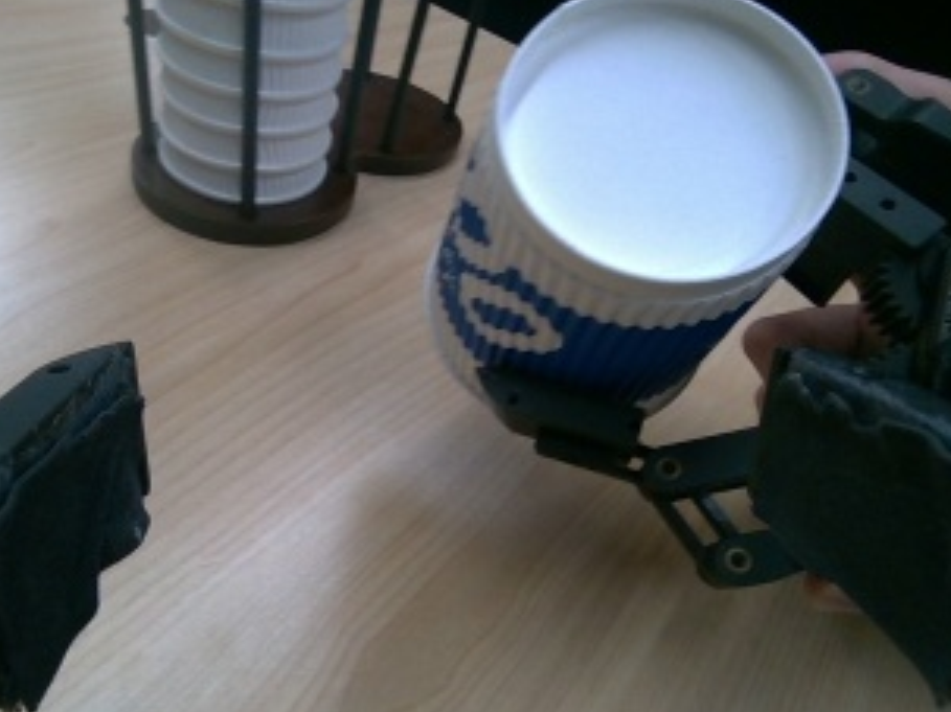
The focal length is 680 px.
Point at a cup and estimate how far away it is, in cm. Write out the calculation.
Position in the image: (654, 177)
Edge pixels: (479, 141), (783, 269)
Span in the image = sqrt((783 - 479)**2 + (269 - 141)**2) = 330 px
Real span ~ 5.9 cm
Distance from the camera = focal length * real span / span in the image = 680 * 5.9 / 330 = 12.2 cm
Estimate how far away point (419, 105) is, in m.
0.410
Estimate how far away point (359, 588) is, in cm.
19.8
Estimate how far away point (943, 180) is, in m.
0.153
